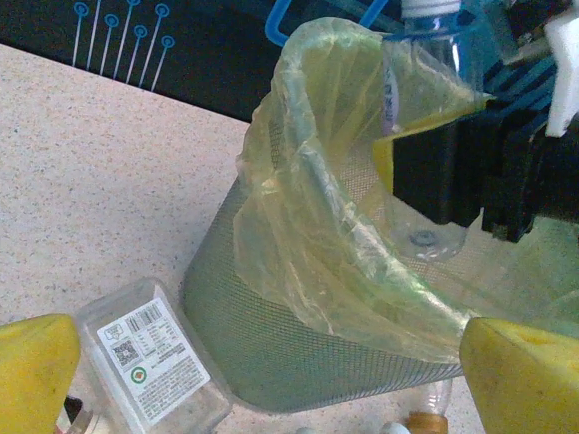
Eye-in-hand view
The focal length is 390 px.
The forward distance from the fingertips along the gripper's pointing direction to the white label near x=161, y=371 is 5.8 inches.
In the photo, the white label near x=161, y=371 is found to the left of the gripper.
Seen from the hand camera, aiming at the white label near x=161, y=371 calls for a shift down.
